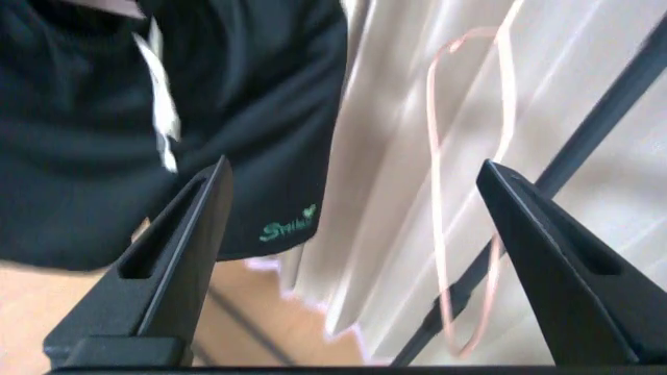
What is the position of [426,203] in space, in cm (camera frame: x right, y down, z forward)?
(21.9, 3.8, 77.2)

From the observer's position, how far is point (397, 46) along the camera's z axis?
601 mm

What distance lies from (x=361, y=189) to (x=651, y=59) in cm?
66.4

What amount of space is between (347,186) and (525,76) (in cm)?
46.7

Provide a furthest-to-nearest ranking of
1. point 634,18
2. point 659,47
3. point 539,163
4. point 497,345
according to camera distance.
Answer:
point 497,345 > point 539,163 > point 634,18 > point 659,47

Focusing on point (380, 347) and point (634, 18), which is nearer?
point (634, 18)

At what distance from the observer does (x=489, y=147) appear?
60.9cm

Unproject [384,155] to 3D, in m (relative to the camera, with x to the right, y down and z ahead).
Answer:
(0.118, -0.071, 0.758)

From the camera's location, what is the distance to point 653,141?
449mm

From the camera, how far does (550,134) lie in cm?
52.5

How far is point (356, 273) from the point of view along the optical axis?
104.4 centimetres

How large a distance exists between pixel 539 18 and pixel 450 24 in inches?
5.15

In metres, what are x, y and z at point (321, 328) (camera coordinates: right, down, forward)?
(-0.036, 0.490, 1.151)

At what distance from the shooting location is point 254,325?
1.105m

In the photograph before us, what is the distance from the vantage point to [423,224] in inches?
32.09

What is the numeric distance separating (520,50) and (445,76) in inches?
4.96

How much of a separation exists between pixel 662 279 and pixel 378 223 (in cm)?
55.2

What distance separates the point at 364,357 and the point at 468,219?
66.2 cm

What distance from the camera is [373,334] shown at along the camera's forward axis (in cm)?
111.1

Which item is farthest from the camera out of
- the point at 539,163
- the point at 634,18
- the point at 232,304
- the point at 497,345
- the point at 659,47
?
the point at 232,304

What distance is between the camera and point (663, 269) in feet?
1.726

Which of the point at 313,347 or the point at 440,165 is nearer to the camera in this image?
the point at 440,165
